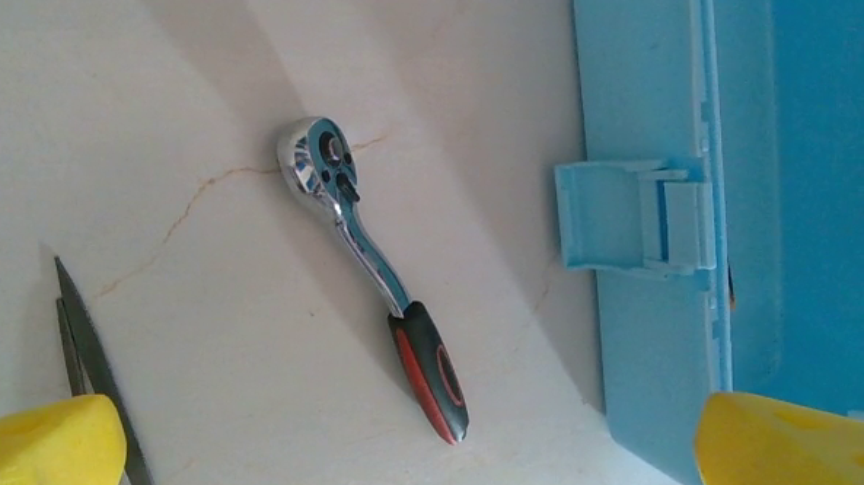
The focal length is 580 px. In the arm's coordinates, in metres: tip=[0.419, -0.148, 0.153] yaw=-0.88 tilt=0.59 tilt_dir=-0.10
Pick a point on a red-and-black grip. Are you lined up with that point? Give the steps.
Red-and-black grip: pixel (424, 359)
Where the gripper would land: (257, 292)
Gap right in the picture ≈ 0.060 m
Gap up in the picture ≈ -0.029 m
Picture right, in the arm's axes = (cos(yaw), sin(yaw)) = (cos(-0.88), sin(-0.88)) = (0.637, -0.771)
Picture up, in the arm's axes = (-sin(yaw), cos(yaw)) = (0.771, 0.637)
Move = gap right * picture right + gap up * picture up = 0.060 * (0.637, -0.771) + (-0.029) * (0.771, 0.637) = (0.016, -0.065) m
Target = tip + move = (0.419, -0.148) + (0.016, -0.065) = (0.435, -0.213) m
Distance to move = sqrt(0.016^2 + (-0.065)^2) = 0.067 m
Lined up (within 0.02 m)? 0.067 >= 0.02, so no
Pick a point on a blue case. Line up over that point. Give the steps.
Blue case: pixel (681, 53)
Where the gripper would land: (257, 292)
Gap right in the picture ≈ 0.136 m
Gap up in the picture ≈ 0.083 m
Picture right, in the arm's axes = (cos(yaw), sin(yaw)) = (cos(-0.88), sin(-0.88)) = (0.637, -0.771)
Picture up, in the arm's axes = (-sin(yaw), cos(yaw)) = (0.771, 0.637)
Move = gap right * picture right + gap up * picture up = 0.136 * (0.637, -0.771) + 0.083 * (0.771, 0.637) = (0.151, -0.052) m
Target = tip + move = (0.419, -0.148) + (0.151, -0.052) = (0.570, -0.200) m
Distance to move = sqrt(0.151^2 + (-0.052)^2) = 0.160 m
Lined up before the move (within 0.02 m)? 0.160 >= 0.02, so no
